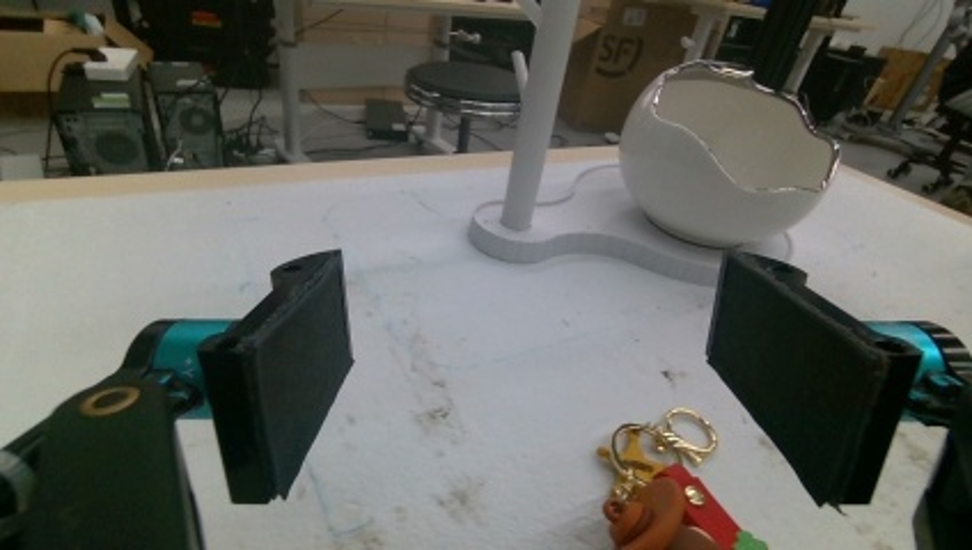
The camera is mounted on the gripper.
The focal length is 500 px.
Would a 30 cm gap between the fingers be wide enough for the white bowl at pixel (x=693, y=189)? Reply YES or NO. YES
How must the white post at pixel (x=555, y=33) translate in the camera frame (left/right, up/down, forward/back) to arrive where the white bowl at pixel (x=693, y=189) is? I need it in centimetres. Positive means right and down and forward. 9.0, 7.4, 4.3
